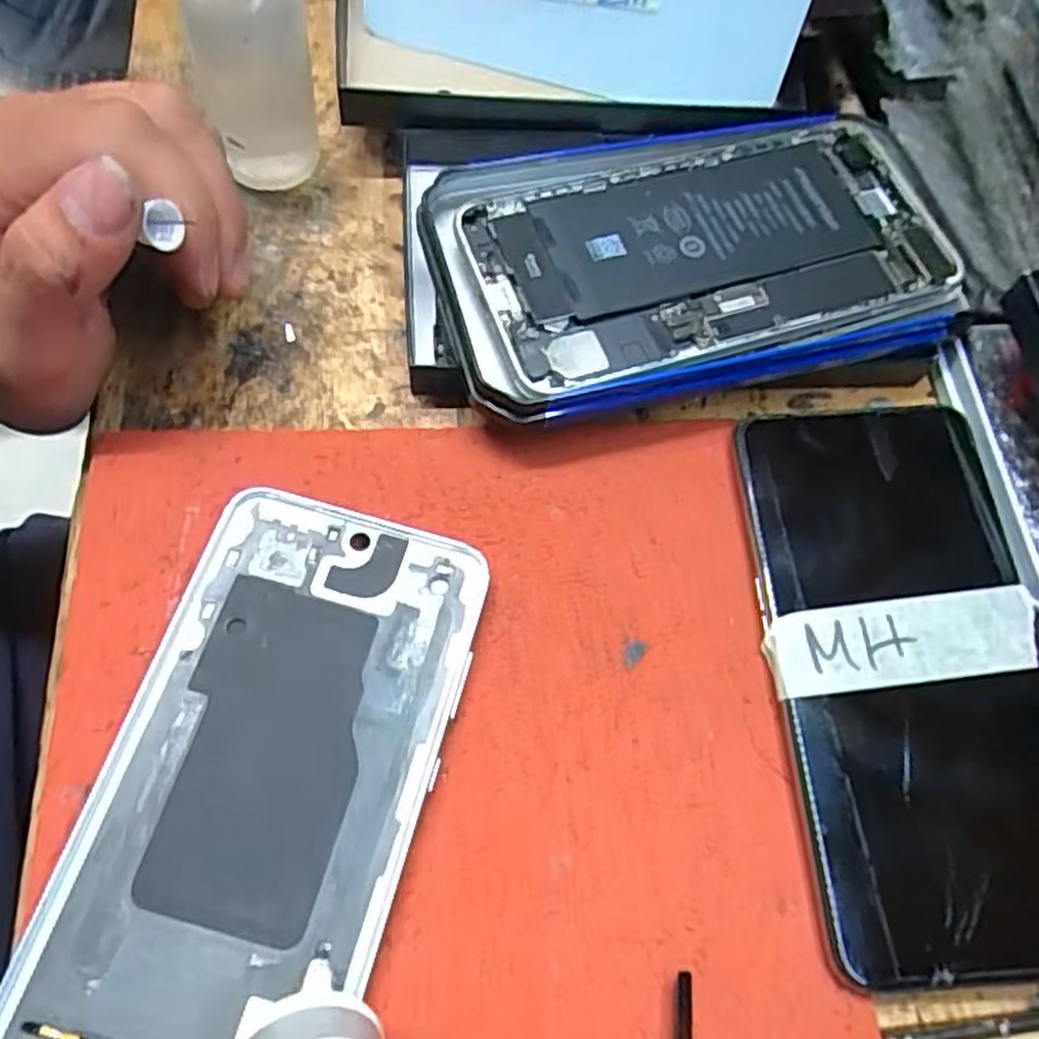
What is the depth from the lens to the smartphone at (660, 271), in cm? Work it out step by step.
Edges: (440, 305), (934, 213)
True size across the line of sight ≈ 16.3 cm
Size in pixels = √((934 - 440)² + (305 - 213)²) = 502 px
Focal length ≈ 790 px
Distance from the camera = focal length × true size / size in pixels = 790 × 16.3 / 502 = 25.7 cm
